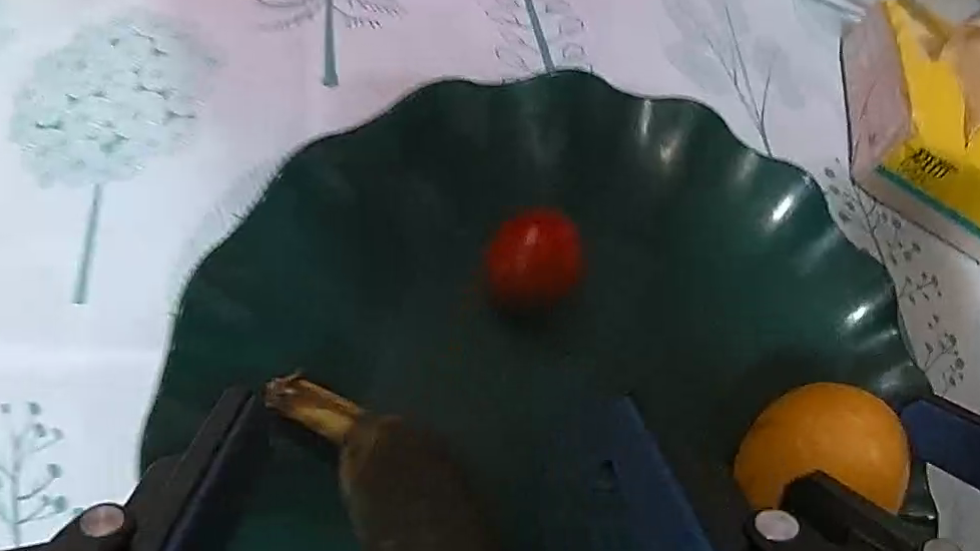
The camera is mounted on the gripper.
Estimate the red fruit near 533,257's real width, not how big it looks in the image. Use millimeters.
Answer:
Roughly 26 mm.
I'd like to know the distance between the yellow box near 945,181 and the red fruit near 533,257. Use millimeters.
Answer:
Roughly 201 mm.
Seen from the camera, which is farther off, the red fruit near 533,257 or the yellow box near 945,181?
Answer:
The yellow box.
